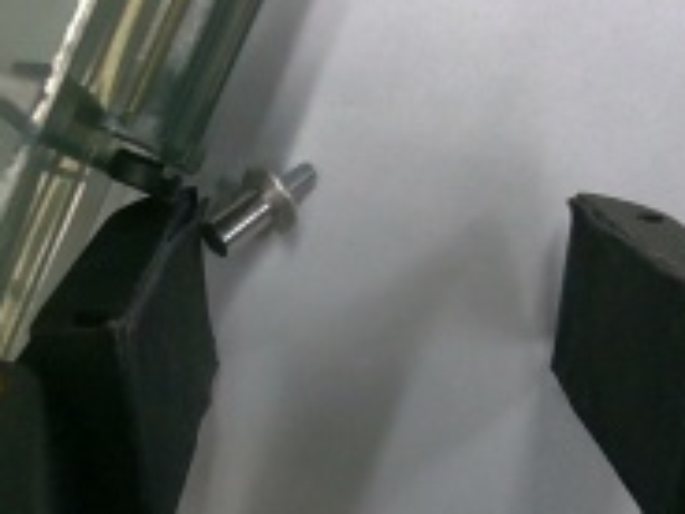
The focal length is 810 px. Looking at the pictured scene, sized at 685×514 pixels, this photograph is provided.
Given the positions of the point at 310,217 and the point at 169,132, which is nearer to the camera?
the point at 169,132

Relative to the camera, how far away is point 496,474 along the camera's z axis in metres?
0.112

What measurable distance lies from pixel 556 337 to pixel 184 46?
0.064 m

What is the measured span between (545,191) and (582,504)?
45mm

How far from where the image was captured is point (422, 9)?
110 millimetres

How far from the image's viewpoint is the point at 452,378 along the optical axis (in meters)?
0.111

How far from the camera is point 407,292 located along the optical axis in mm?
110

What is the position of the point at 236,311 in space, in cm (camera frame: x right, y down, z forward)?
(-1.4, 0.7, 10.7)

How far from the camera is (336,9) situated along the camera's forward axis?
0.356ft

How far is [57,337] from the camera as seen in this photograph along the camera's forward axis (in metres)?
0.068

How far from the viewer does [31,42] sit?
0.340 feet

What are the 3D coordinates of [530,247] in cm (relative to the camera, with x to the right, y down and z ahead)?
(2.6, -0.1, 11.2)

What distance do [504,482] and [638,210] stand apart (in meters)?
0.043

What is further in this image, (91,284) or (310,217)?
(310,217)

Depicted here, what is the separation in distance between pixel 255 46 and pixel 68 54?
0.042 metres

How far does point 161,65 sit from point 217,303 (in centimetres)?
4.0

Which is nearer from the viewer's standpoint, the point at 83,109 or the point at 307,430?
the point at 83,109

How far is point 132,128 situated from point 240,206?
0.109 ft

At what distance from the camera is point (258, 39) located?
0.107 m

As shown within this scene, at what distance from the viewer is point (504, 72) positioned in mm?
112

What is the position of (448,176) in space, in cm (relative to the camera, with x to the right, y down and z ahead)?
(1.4, -1.1, 11.1)
